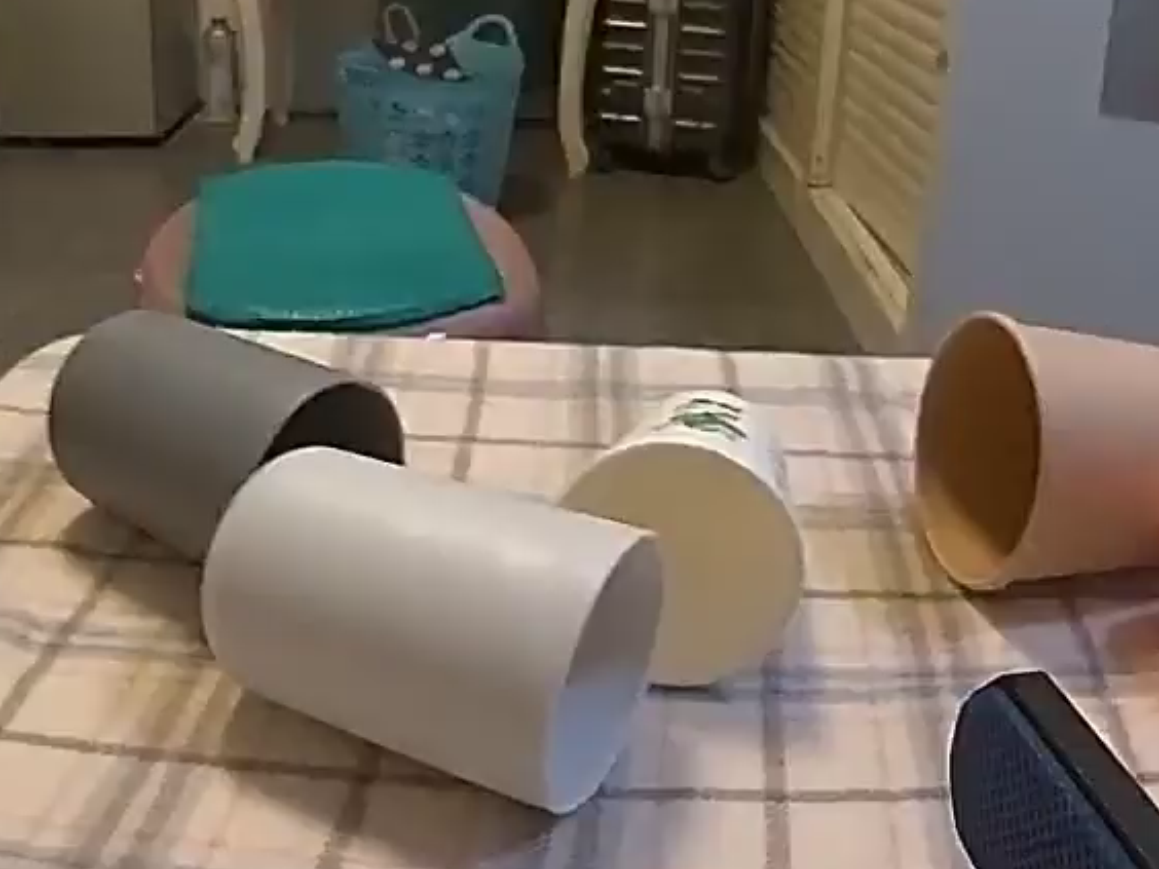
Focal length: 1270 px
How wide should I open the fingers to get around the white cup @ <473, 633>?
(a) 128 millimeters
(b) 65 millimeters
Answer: b
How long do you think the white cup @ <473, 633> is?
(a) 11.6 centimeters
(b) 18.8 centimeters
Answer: a
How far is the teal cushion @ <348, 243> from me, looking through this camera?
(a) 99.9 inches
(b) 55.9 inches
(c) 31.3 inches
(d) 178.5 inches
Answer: c
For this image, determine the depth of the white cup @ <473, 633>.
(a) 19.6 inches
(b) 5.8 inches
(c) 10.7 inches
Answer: c
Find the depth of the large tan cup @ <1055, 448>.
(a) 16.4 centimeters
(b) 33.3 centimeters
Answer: b
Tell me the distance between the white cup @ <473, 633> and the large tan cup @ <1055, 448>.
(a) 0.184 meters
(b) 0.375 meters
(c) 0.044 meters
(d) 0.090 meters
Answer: a
